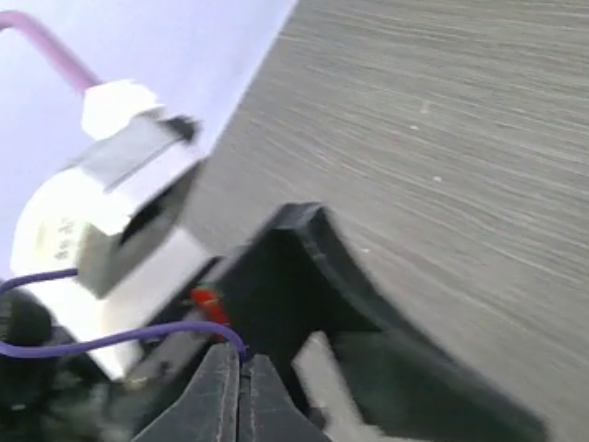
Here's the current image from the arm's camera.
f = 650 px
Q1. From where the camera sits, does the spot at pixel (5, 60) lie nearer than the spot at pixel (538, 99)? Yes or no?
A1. no

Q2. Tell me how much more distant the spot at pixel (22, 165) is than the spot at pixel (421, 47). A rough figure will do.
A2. I'd say 0.13 m.

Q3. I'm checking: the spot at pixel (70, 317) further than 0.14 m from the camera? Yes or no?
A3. yes

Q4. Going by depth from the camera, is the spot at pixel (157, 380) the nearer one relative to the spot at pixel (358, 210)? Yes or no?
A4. yes

